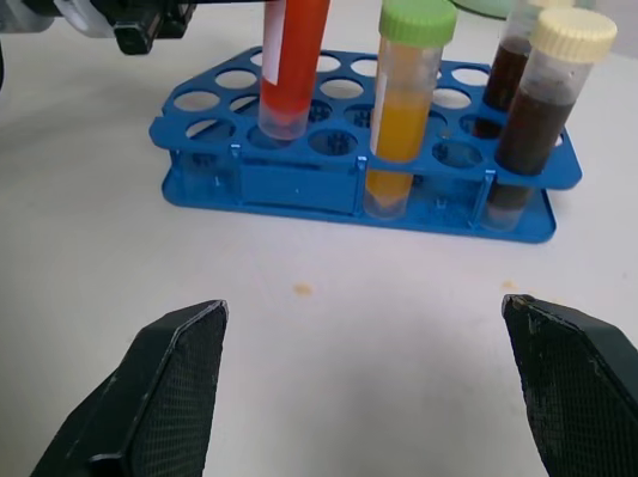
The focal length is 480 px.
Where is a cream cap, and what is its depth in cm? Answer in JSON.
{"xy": [572, 35], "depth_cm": 20.6}
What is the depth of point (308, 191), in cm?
28.1
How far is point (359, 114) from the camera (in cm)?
30.3
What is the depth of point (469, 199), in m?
0.300
